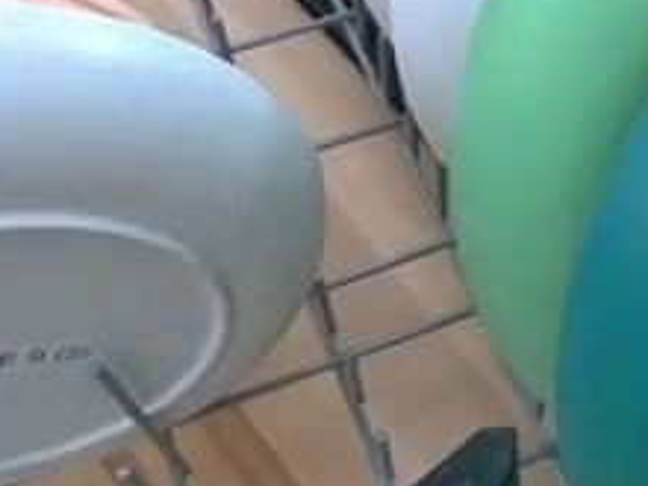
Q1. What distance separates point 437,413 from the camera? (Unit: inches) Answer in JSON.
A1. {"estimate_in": 15.3}

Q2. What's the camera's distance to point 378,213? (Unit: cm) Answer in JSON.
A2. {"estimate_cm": 44.4}

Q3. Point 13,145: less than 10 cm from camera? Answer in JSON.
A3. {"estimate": false}

